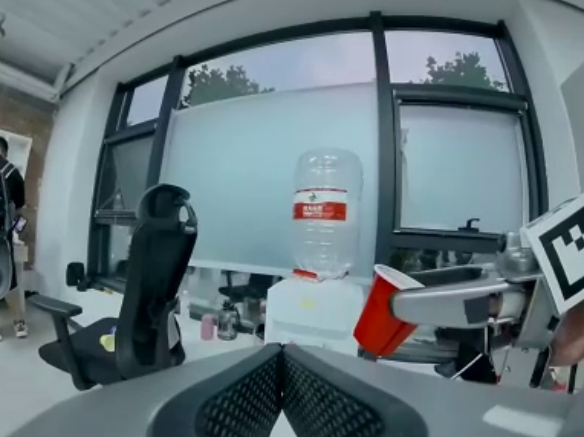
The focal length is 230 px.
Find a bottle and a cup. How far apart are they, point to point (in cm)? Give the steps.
Bottle: pixel (327, 174), depth ≈ 69.9 cm
Cup: pixel (378, 332), depth ≈ 21.2 cm
Offset in the image plane ≈ 30.4 cm
Depth offset = 69.9 - 21.2 = 48.7 cm
Total distance = √(offset in the image plane² + depth offset²) = √(30.4² + 48.7²) = 57.4 cm
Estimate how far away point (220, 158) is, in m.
1.50
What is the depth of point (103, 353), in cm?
73.2
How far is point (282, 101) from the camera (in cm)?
135.8
